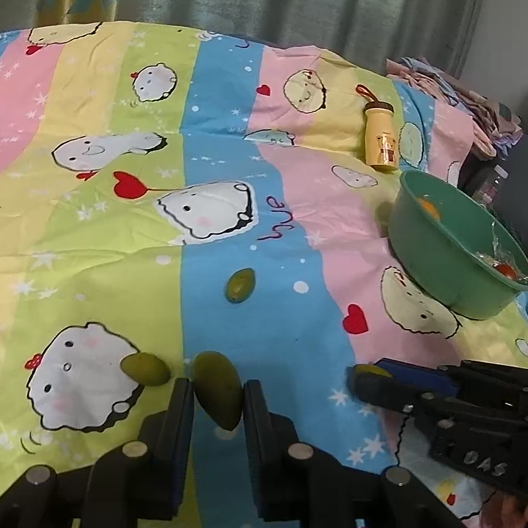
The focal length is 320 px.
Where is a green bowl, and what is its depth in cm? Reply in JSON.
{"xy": [433, 251], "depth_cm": 25.4}
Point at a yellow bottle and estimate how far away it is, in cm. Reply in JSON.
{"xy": [381, 143], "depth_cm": 49.8}
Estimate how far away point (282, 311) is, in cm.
23.6
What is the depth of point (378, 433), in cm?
17.5
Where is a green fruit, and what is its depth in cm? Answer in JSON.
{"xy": [216, 381], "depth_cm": 11.8}
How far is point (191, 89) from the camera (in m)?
0.466
